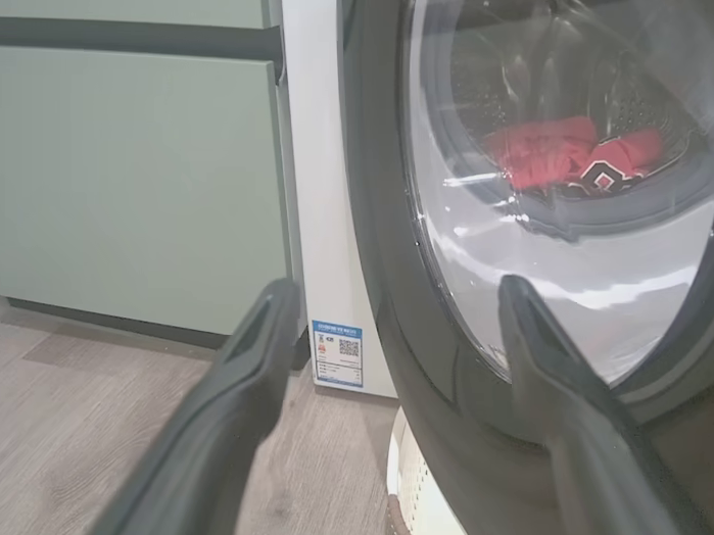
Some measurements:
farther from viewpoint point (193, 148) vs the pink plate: No pink plate in view.
the QR label camera distance: 71.0 cm.
larger camera distance point (142, 206) or point (275, 150): Point (142, 206).
